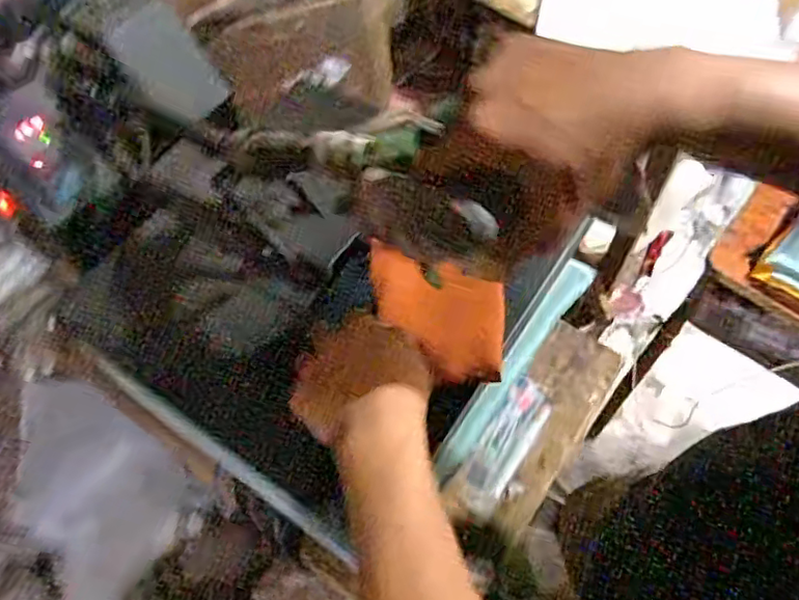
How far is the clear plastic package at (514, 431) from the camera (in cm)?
69.7
